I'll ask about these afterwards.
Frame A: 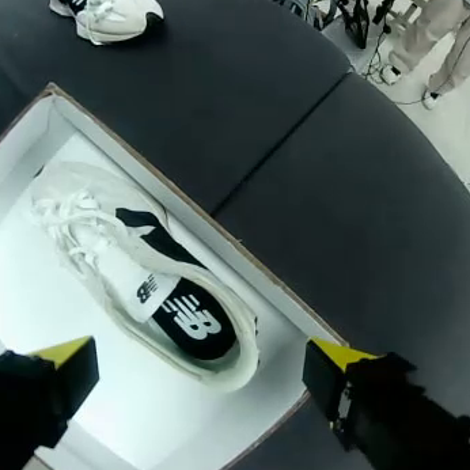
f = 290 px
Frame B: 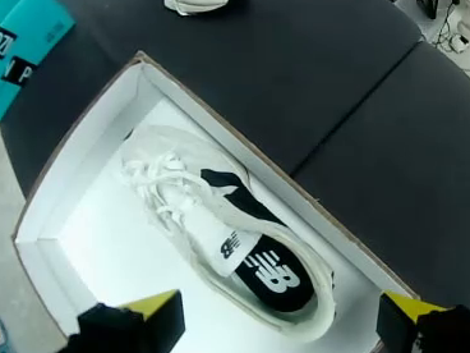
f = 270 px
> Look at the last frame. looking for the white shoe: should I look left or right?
right
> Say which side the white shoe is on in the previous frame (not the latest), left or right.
right
